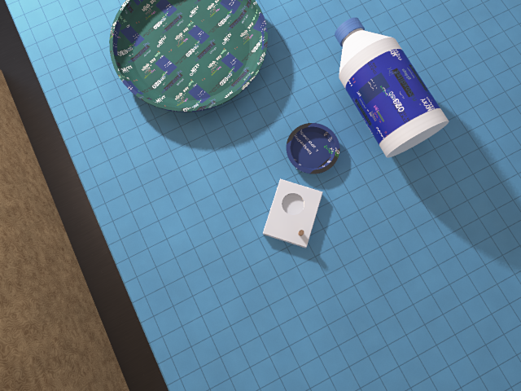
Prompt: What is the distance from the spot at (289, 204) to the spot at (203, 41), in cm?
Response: approx. 22 cm

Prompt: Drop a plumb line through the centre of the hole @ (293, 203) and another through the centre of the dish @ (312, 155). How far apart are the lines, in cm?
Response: approx. 7 cm

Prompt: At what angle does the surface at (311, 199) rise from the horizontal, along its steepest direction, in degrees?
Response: approx. 0 degrees

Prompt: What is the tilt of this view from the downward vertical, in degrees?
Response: approx. 12 degrees

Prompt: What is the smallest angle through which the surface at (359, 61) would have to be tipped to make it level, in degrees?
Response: approx. 40 degrees

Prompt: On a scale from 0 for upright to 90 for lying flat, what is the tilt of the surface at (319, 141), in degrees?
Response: approx. 90 degrees

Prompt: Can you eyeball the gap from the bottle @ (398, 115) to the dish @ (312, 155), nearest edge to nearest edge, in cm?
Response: approx. 3 cm

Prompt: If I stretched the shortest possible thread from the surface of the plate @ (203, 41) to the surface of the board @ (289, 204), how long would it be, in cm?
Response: approx. 10 cm

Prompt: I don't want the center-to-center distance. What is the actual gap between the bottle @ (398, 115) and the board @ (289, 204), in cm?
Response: approx. 8 cm

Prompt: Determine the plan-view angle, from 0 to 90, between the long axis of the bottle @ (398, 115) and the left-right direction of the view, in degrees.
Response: approx. 63 degrees

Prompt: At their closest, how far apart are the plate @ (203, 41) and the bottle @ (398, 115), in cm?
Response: approx. 7 cm

